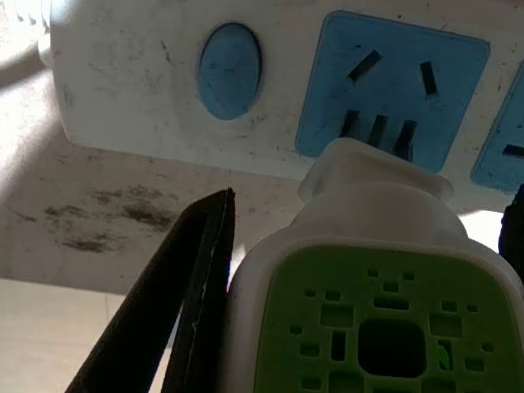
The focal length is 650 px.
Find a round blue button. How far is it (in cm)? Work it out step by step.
Position in the image: (229, 70)
Endpoints: (229, 23), (229, 119)
Size in the image = 119 - 23 = 96 px
Physical size: about 2.1 cm
Distance from the camera = focal length * physical size / size in the image = 650 * 2.1 / 96 = 14.2 cm
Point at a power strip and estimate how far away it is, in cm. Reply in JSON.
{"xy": [272, 39], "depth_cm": 13.7}
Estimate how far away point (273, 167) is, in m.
0.155
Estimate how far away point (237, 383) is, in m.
0.084
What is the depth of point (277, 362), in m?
0.085
